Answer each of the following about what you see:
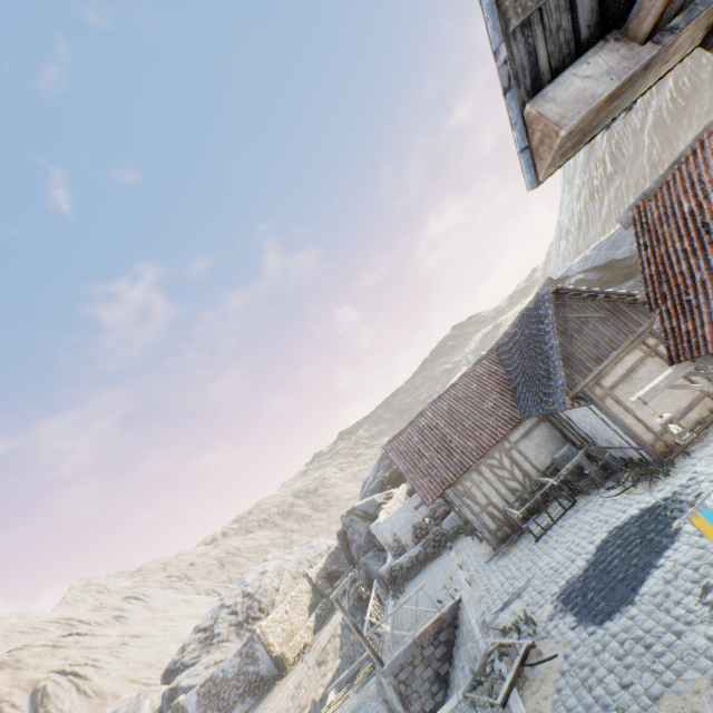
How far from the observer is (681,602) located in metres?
6.49

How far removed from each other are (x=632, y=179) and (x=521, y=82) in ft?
334

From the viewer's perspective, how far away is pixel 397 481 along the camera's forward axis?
35531mm

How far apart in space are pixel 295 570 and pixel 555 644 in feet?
109

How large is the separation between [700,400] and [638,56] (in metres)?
12.8

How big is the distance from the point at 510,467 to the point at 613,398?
5.18m

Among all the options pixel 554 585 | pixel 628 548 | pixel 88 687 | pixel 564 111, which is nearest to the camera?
pixel 564 111

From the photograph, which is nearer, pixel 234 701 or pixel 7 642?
pixel 234 701

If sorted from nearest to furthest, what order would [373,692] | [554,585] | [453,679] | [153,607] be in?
1. [554,585]
2. [453,679]
3. [373,692]
4. [153,607]

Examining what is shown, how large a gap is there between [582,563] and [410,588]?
11046 millimetres

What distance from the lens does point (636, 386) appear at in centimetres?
1092

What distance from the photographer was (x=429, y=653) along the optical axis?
42.8ft

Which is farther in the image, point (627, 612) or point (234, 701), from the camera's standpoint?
point (234, 701)

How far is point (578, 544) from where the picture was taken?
10344 millimetres

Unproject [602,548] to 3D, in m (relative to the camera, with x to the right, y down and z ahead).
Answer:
(6.47, 5.06, 9.39)

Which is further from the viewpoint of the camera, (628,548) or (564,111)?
(628,548)

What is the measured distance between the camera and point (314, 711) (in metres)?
19.5

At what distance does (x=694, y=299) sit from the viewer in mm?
6656

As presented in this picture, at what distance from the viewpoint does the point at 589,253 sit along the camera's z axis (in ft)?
92.5

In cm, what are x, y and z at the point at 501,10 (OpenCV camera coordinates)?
(64, -153, 158)

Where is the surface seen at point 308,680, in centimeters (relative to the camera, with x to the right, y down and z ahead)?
(-278, 1857, 2045)

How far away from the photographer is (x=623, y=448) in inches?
456

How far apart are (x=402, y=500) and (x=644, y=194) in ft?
89.8
